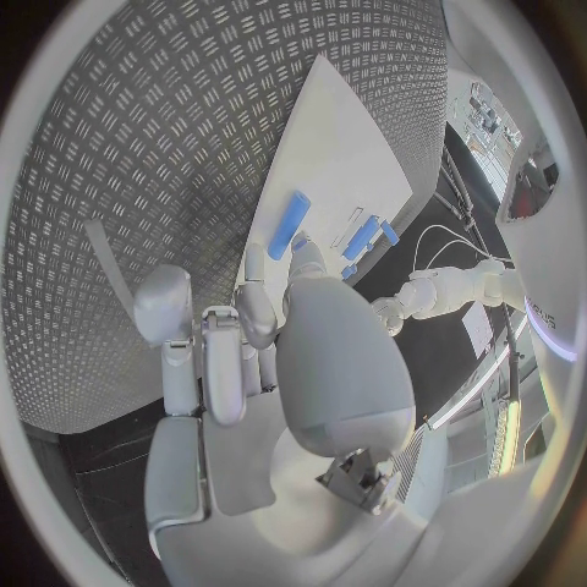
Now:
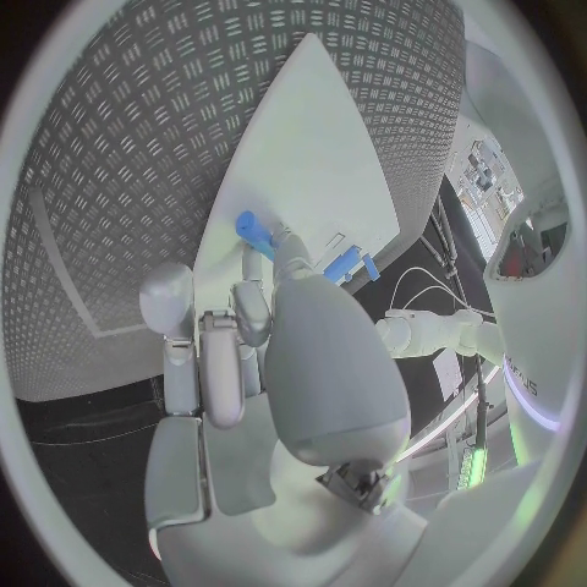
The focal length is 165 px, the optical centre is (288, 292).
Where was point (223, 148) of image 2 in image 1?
[262, 160]
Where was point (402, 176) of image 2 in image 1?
[407, 143]
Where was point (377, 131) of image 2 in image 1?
[379, 114]
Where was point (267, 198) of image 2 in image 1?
[299, 192]
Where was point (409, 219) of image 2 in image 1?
[419, 180]
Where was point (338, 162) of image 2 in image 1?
[350, 149]
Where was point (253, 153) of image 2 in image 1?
[287, 159]
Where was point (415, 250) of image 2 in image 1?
[430, 207]
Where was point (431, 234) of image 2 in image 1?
[444, 188]
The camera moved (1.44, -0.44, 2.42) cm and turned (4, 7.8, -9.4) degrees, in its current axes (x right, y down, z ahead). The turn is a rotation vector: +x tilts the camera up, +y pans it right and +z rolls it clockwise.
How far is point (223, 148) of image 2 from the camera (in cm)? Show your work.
Match in image 1: (262, 160)
Lens distortion: too large to triangulate
Depth ~ 6.5 cm
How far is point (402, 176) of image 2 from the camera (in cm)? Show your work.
Match in image 1: (407, 143)
Lens distortion: too large to triangulate
Depth ~ 15.1 cm
